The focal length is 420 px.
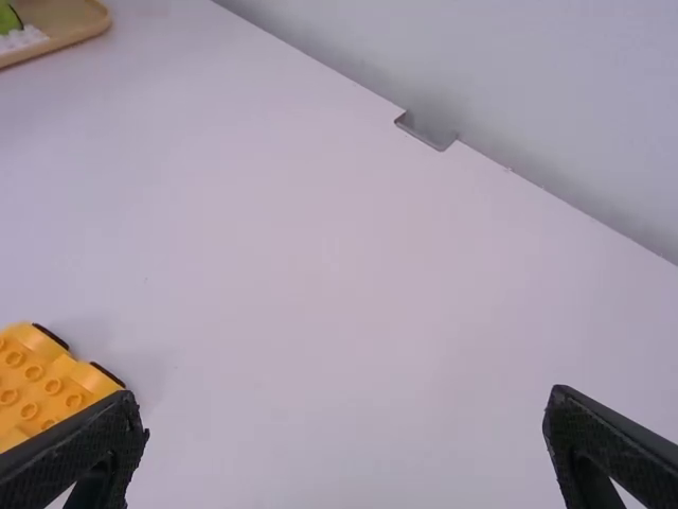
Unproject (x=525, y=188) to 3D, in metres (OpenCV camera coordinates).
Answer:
(0.185, -0.071, 0.413)

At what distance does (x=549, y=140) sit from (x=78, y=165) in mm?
441

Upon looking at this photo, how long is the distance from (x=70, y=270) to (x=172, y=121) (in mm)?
183

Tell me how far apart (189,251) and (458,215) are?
235 mm

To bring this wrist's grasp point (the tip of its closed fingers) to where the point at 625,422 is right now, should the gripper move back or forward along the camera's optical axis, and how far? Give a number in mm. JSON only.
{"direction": "back", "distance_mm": 22}

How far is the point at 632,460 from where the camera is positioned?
67 mm

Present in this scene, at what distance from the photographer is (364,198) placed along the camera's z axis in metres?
0.38

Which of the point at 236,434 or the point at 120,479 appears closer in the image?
the point at 120,479

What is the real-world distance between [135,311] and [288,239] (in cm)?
12.6

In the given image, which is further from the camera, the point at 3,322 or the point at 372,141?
the point at 372,141

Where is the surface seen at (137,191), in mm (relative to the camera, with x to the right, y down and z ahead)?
(-174, -58, 355)

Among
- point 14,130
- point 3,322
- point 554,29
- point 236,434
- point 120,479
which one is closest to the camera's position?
point 120,479

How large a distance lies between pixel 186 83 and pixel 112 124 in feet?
0.31

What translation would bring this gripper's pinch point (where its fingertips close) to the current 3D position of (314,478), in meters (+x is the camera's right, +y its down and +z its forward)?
(-0.016, 0.095, 0.149)

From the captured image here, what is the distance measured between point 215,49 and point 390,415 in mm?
455

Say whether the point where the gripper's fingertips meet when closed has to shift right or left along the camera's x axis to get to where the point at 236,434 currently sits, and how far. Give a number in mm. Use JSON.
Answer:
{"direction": "left", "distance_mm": 64}

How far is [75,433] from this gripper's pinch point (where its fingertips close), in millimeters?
53

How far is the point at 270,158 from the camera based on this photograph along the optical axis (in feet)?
1.30

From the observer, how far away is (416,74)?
45.8 cm

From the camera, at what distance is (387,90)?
493 mm

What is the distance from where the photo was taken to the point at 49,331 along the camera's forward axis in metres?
0.27

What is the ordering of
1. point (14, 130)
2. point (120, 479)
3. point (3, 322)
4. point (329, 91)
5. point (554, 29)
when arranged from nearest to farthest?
point (120, 479), point (3, 322), point (554, 29), point (14, 130), point (329, 91)

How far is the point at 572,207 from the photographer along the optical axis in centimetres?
40.4

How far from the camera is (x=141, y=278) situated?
30.8 cm

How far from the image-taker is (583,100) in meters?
0.37

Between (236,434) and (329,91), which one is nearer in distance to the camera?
(236,434)

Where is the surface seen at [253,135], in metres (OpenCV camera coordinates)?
(-0.086, -0.123, 0.412)
